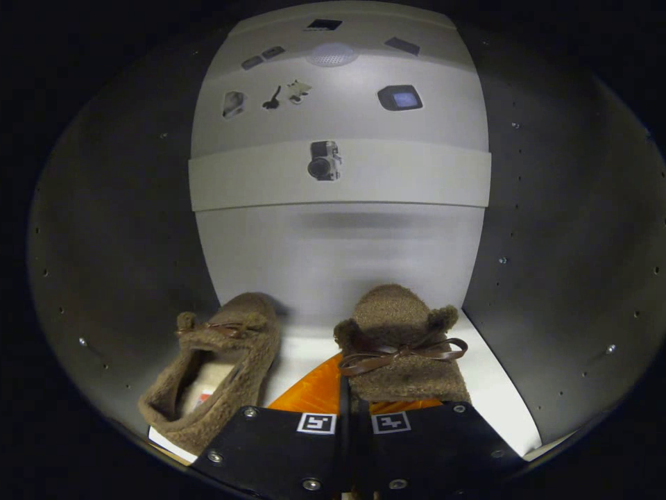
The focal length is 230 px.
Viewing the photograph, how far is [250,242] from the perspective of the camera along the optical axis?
0.24 meters

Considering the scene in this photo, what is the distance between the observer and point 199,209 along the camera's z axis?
8.99 inches

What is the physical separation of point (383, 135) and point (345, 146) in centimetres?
3.9

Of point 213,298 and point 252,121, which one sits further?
point 213,298

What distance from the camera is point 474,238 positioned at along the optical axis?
0.737 ft

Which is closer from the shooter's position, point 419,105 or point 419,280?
point 419,105

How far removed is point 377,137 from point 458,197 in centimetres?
10.9

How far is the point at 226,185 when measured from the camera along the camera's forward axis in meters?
0.22

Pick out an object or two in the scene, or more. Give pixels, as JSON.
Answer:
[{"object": "square black-and-white coded tag", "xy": [317, 423]}, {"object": "cabinet", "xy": [567, 229]}]

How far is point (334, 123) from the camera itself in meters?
0.19

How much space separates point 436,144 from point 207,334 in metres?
0.29

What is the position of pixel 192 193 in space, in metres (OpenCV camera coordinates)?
(-0.164, -0.076, 0.221)

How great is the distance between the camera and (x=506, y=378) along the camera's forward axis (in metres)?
0.14

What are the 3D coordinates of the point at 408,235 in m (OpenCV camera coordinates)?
(0.079, -0.018, 0.228)

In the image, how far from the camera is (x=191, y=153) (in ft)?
0.67

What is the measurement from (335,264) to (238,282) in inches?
4.99

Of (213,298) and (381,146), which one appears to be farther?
(213,298)

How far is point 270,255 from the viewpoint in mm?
247
